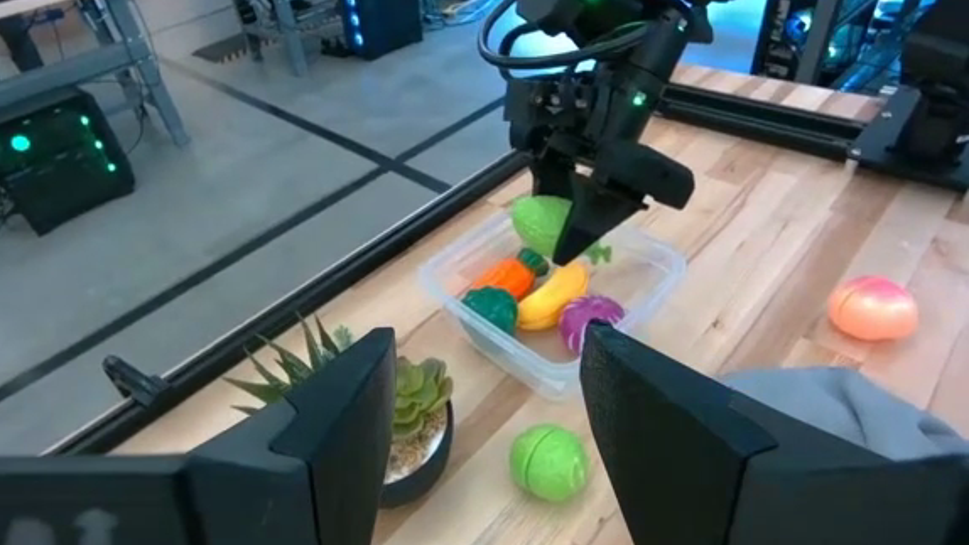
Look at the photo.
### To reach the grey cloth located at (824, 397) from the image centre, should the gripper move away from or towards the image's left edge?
away from

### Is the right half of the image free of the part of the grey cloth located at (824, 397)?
no

